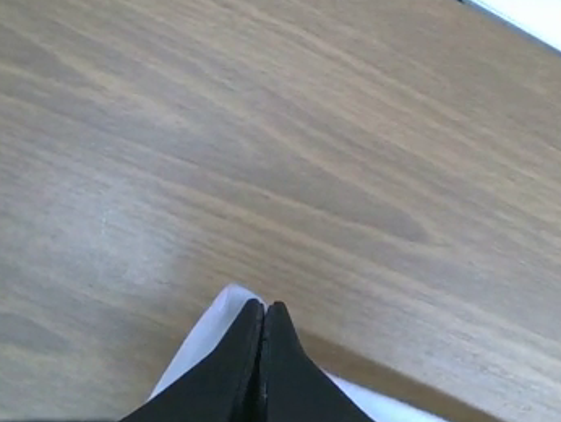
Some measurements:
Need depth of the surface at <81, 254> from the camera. about 19.0 cm
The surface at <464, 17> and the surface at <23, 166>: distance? about 14.3 cm
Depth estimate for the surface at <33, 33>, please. about 19.1 cm
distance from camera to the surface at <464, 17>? about 20.2 cm
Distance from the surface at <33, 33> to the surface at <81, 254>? about 6.7 cm
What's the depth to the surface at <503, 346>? about 20.0 cm
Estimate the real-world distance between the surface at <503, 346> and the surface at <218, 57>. about 12.8 cm
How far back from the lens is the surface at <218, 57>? about 19.5 cm
